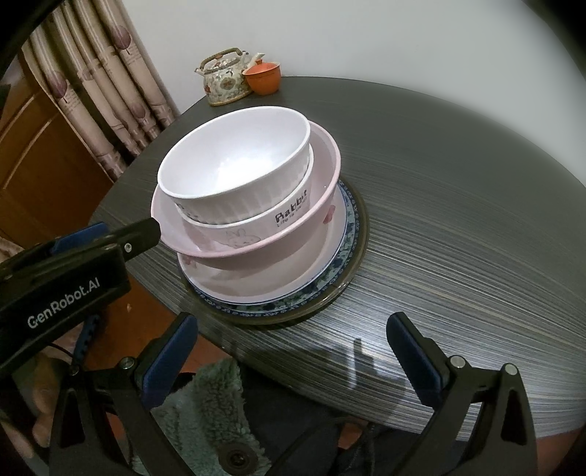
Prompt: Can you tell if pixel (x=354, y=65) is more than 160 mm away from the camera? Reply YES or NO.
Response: YES

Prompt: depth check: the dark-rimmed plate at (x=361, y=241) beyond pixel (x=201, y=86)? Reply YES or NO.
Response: NO

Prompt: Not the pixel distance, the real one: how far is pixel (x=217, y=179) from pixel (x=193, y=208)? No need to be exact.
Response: I'd say 62 mm.

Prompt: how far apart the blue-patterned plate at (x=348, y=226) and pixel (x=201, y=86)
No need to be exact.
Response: 754 mm

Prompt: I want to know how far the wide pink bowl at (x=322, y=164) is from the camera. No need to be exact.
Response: Maybe 150 mm.

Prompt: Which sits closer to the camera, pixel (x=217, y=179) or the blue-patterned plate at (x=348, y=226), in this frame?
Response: pixel (x=217, y=179)

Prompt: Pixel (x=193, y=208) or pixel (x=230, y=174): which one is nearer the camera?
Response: The nearer one is pixel (x=193, y=208).

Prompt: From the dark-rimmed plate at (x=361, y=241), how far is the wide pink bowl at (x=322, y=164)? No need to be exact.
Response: It's about 70 mm.

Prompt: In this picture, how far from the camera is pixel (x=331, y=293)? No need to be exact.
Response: 165 mm or so.

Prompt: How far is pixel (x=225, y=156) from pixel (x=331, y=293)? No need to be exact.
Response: Close to 134 mm.

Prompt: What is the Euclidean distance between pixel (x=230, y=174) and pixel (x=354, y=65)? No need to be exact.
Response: approx 445 mm

